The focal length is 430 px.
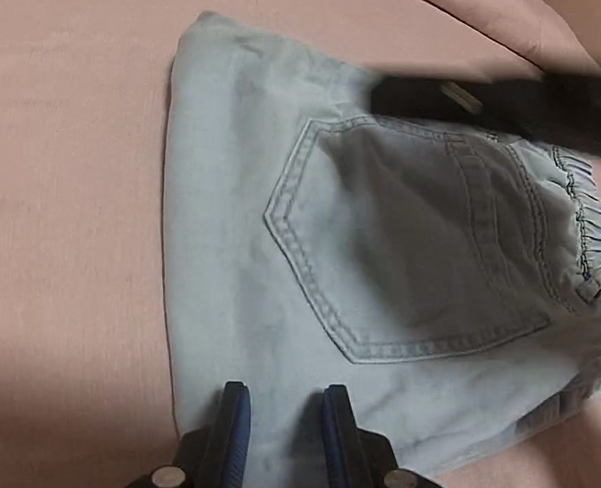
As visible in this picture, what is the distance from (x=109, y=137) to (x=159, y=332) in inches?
3.33

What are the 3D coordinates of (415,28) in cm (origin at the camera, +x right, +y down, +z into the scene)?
(12.3, -23.5, 41.0)

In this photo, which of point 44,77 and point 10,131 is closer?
point 10,131

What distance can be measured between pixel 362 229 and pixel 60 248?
4.13 inches

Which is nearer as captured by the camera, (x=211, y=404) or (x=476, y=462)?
(x=211, y=404)

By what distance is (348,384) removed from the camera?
12.5 centimetres

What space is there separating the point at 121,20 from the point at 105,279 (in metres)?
0.175

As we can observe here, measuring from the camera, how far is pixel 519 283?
0.555 ft

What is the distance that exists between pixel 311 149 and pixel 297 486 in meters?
0.126

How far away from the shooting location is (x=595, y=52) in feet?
3.453

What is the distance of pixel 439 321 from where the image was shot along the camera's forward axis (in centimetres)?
14.6

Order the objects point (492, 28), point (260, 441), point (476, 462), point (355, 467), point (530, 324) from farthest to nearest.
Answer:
point (492, 28)
point (530, 324)
point (476, 462)
point (260, 441)
point (355, 467)

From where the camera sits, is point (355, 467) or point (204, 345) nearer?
point (355, 467)

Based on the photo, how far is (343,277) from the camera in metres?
0.145

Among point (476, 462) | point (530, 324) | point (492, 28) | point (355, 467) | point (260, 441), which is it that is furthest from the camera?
point (492, 28)

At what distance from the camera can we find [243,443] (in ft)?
0.290

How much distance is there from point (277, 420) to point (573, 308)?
0.500 ft

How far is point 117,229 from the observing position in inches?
5.12

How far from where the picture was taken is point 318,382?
0.399 ft

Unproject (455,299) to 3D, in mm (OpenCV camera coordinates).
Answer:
(58, 20, 153)

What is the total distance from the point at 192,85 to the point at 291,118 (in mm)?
45

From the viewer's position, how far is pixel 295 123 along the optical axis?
179 millimetres

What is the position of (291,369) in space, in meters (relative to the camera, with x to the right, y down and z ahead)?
(-0.002, 0.036, 0.121)
